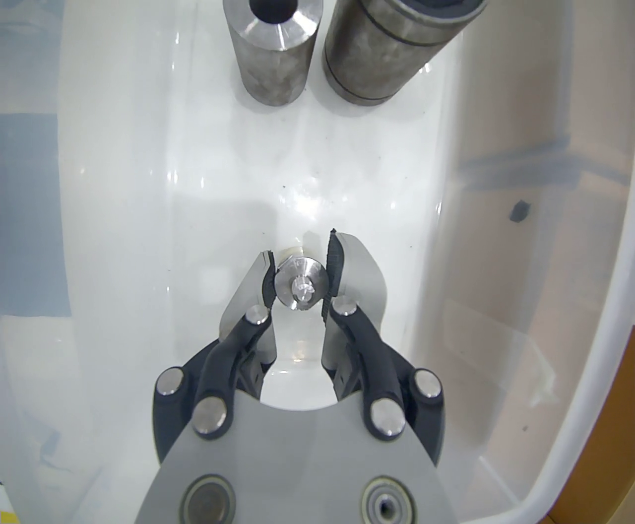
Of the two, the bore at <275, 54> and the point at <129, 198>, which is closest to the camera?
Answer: the bore at <275, 54>
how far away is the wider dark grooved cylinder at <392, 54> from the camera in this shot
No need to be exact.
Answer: 9 cm
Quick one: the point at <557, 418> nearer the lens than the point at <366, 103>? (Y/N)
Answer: Y
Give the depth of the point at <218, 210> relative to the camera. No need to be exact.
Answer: 14 cm
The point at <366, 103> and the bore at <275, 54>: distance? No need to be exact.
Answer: 7 cm
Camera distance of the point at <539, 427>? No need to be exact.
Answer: 9 cm
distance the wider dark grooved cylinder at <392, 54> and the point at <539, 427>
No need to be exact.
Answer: 16 cm
